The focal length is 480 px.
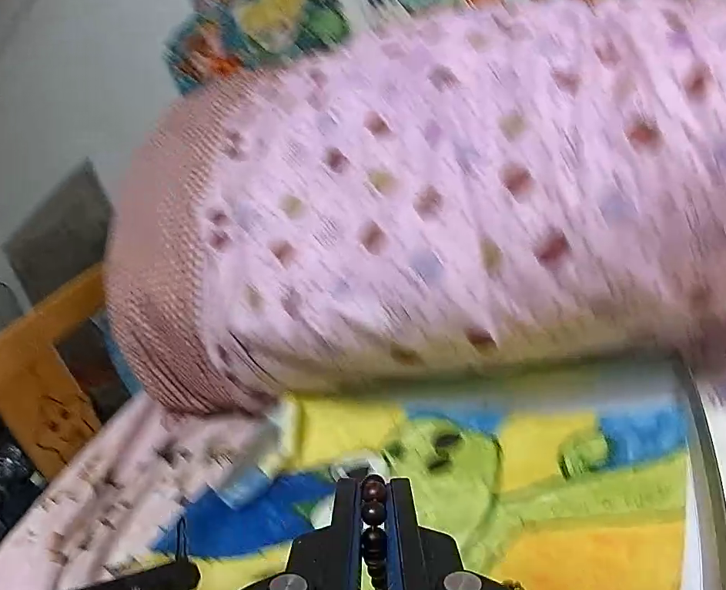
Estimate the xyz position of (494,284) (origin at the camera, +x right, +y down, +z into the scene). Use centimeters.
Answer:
(7.3, -0.7, 25.6)

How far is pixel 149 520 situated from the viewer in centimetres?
38.4

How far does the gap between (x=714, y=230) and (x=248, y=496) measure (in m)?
0.365

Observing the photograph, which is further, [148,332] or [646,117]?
[148,332]

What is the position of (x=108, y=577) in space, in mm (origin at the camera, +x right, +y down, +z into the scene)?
(-236, 245, 327)

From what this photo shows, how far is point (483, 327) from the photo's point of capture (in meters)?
0.267

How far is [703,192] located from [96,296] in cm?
69.9

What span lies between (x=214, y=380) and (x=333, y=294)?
187 mm

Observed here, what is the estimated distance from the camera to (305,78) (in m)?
0.439

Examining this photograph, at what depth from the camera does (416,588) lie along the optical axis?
0.234 feet

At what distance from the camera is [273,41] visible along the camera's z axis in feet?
3.160

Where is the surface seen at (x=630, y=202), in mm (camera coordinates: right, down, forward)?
(127, -49, 200)

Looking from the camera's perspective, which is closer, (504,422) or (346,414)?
(504,422)

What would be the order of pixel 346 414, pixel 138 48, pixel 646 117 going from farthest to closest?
pixel 138 48
pixel 346 414
pixel 646 117

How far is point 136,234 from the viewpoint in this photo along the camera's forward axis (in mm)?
494

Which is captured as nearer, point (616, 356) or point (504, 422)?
point (616, 356)

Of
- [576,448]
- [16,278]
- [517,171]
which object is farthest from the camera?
[16,278]

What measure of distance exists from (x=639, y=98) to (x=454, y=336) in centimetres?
17.7

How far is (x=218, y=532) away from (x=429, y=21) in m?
0.487

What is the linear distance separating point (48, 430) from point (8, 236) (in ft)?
5.603

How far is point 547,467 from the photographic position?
0.272 m

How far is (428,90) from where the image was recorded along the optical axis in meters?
0.324

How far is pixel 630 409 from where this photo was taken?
0.911 feet
